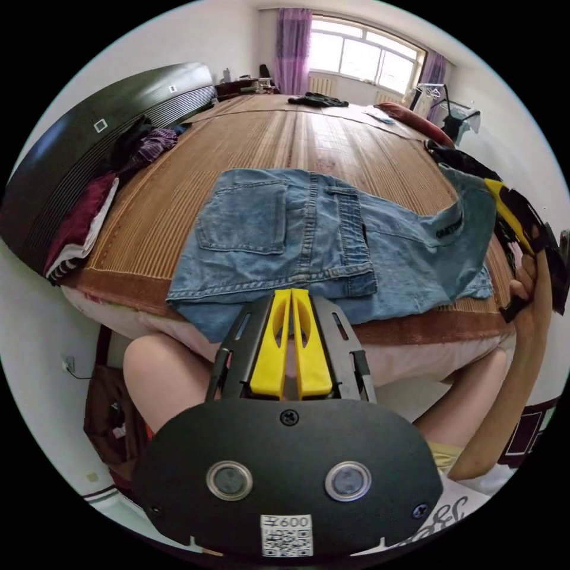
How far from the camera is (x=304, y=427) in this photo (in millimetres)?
45

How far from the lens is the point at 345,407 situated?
50 mm

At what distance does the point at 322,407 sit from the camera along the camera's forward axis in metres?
0.050

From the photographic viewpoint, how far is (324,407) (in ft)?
0.166

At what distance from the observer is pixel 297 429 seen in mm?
44

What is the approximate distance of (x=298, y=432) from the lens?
0.143 feet

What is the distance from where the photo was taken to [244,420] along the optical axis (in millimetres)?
46

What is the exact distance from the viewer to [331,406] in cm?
5.1

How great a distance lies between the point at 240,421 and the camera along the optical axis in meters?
0.046
